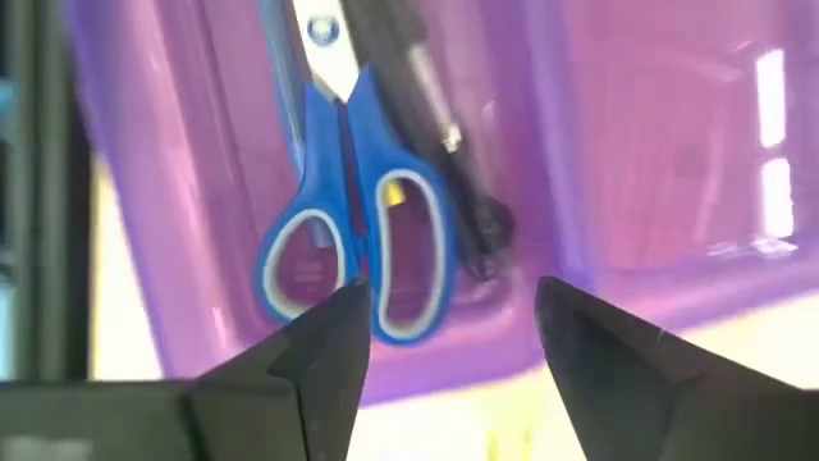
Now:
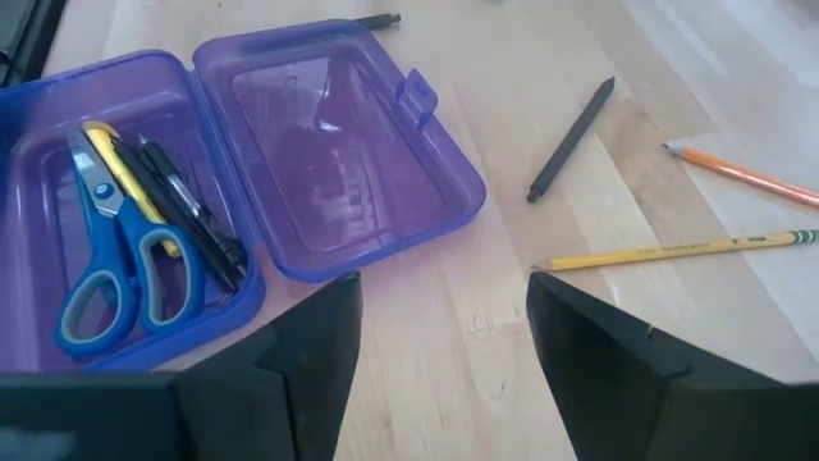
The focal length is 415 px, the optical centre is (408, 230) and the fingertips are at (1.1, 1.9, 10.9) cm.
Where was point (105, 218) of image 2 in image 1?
[322, 101]
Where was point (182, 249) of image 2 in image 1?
[431, 209]
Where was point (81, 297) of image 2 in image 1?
[283, 242]
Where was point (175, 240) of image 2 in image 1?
[425, 192]
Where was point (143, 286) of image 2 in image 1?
[376, 261]
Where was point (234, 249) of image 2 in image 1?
[499, 223]
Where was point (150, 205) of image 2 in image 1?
[382, 101]
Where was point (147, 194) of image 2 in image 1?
[378, 74]
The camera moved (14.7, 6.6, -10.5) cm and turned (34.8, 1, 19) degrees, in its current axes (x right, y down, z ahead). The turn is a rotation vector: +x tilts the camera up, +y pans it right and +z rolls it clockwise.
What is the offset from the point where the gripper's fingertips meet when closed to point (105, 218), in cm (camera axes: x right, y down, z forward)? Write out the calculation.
In image 1: (322, 101)
Lens distortion: small
Corrected for the turn = (322, 101) rotated by (-34.8, -1, -19) degrees = (317, 395)
Shift in x = 317 − 105 = 212 px
Pixels from centre = 317 − 408 = -91 px
Depth = (focal length × move right − pixels from centre × move ahead) / shift = (415 × 14.7 − (-91) × (-10.5)) / 212 = (6100.5 − 955.5) / 212 = 5145 / 212 = 24.3 cm
Right of the camera ≈ -18.0 cm
Down from the camera ≈ -0.7 cm
From the fingertips = (right, down, depth) − fingertips = (-18.0, -0.7, 24.3) − (1.1, 1.9, 10.9) = (-19.1, -2.6, 13.4) cm
Between the fingers? no
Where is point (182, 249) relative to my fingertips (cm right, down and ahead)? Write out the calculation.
In image 1: (431, 209)
Lens distortion: small
Corrected for the turn = (431, 209) rotated by (-34.8, -1, -19) degrees = (465, 476)
Shift in x = 465 − 182 = 283 px
Pixels from centre = 465 − 408 = 57 px
Depth = (focal length × move right − pixels from centre × move ahead) / shift = (415 × 14.7 − 57 × (-10.5)) / 283 = (6100.5 − (-598.5)) / 283 = 6699 / 283 = 23.7 cm
Right of the camera = (x − centre x) × depth / focal length = (182 − 408) × 23.7 / 415 = -12.9 cm
Down from the camera = (y − centre y) × depth / focal length = (249 − 230) × 23.7 / 415 = 1.1 cm
From the fingertips = (right, down, depth) − fingertips = (-12.9, 1.1, 23.7) − (1.1, 1.9, 10.9) = (-14.0, -0.8, 12.8) cm
Between the fingers? no
